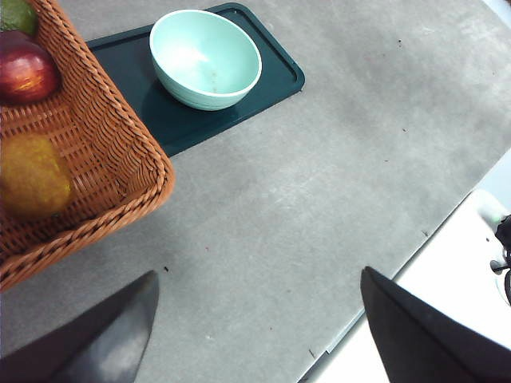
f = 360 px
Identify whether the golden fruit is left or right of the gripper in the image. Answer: Left, that's it.
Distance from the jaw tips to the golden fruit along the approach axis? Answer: Roughly 158 millimetres.
